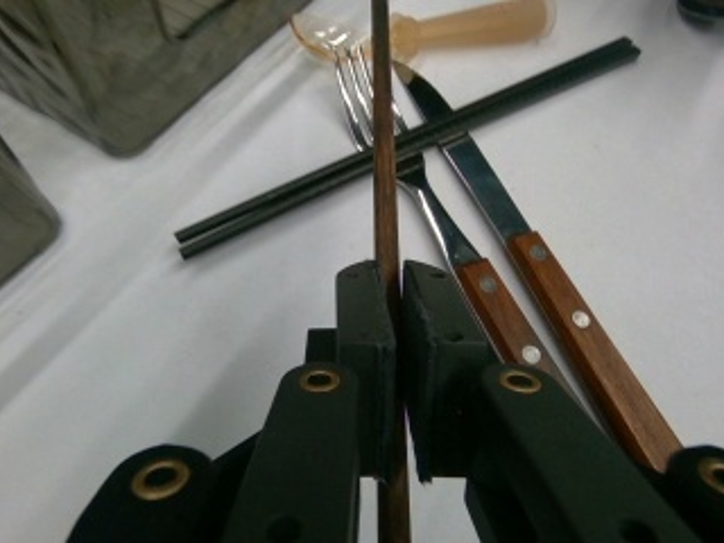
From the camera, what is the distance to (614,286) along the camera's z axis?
18.2 cm

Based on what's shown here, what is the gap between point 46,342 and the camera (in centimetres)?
14.9

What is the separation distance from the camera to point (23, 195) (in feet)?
0.477

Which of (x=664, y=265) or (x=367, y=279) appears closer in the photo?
(x=367, y=279)

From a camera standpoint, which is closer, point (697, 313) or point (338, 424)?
point (338, 424)

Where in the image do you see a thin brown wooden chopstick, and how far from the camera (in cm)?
(383, 136), 10.4 cm

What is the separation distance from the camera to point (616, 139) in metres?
0.219

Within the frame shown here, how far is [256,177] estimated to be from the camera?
0.188m

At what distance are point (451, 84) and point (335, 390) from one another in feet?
0.630

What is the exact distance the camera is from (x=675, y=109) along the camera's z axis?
0.232m

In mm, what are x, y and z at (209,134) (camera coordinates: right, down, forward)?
(-62, -55, 195)

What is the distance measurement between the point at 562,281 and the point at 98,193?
168 mm

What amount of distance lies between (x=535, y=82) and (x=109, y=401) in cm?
21.0

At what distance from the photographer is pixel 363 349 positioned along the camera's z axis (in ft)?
0.244

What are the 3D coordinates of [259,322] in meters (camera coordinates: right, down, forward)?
(-0.034, 0.017, 0.160)

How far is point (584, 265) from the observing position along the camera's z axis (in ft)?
0.607

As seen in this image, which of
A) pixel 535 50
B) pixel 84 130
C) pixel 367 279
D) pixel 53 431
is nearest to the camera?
pixel 367 279

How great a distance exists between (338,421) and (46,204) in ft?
0.477
